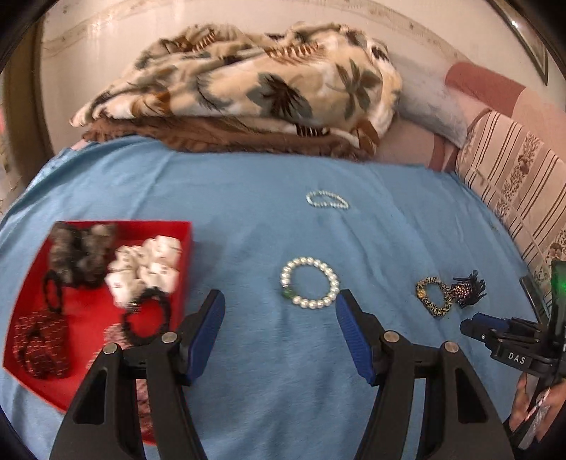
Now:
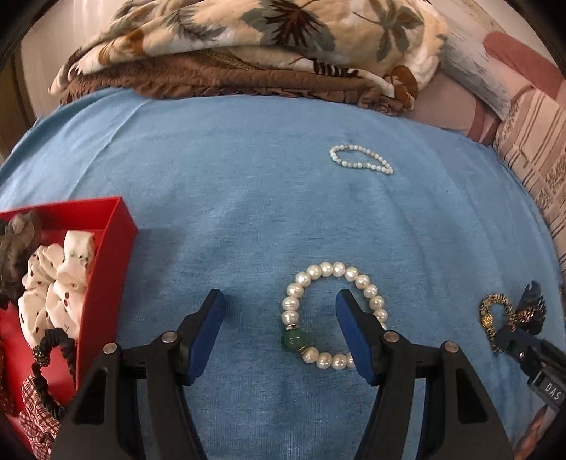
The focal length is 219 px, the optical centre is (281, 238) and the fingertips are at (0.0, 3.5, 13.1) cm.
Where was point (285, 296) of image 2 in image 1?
[282, 272]
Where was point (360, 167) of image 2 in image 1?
[325, 206]
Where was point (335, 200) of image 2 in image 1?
[309, 226]
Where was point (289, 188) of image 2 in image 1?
[282, 220]
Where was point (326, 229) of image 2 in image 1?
[304, 242]
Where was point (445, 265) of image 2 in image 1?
[385, 261]
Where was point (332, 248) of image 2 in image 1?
[307, 251]
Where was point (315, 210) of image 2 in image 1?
[298, 232]
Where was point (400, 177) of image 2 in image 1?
[354, 209]
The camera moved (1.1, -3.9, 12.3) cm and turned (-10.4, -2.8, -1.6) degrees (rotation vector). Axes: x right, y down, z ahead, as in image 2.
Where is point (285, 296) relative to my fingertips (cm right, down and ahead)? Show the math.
Match in image 1: (282, 272)
Lens distortion: small
Without the rotation = (282, 272) rotated by (10.4, 2.8, 1.6) degrees = (292, 232)
Parallax in y = 232 − 296 = -64 px
Pixels from centre = 232 − 238 = -6 px
Depth = (focal length × move down − pixels from centre × move ahead) ÷ parallax = (219 × (-3.9) − (-6) × 12.3) ÷ (-64) = (-854.1 − (-73.8)) ÷ (-64) = -780.3 ÷ (-64) = 12.2 cm
Right of the camera = (x − centre x) × depth ÷ focal length = (285 − 281) × 12.2 ÷ 219 = 0.2 cm
Down from the camera = (y − centre y) × depth ÷ focal length = (296 − 238) × 12.2 ÷ 219 = 3.2 cm
Offset = (right, down, depth) − fingertips = (0.2, 3.2, 12.2) − (0.0, 3.5, 13.1) = (0.2, -0.3, -0.9) cm
Would closing now pinch that exact spot? yes
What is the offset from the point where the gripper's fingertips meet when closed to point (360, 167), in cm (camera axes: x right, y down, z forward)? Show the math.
Match in image 1: (325, 206)
Lens distortion: too large to triangulate
Depth ≈ 20.8 cm
Right of the camera ≈ 8.2 cm
Down from the camera ≈ -7.4 cm
Offset = (right, down, depth) − fingertips = (8.2, -7.4, 20.8) − (0.0, 3.5, 13.1) = (8.2, -10.9, 7.7) cm
Would closing now pinch that exact spot? no
